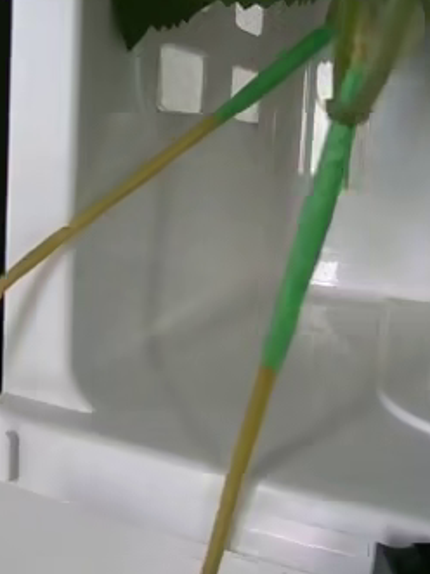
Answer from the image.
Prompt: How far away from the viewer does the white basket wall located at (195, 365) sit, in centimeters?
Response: About 16.8 cm.

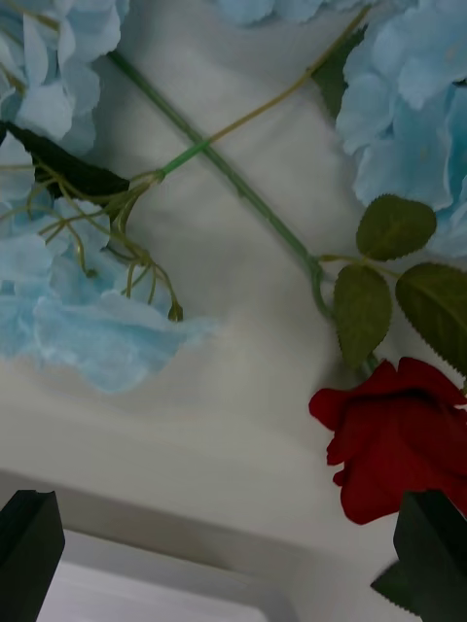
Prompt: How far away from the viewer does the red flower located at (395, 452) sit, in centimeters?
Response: About 18.7 cm.

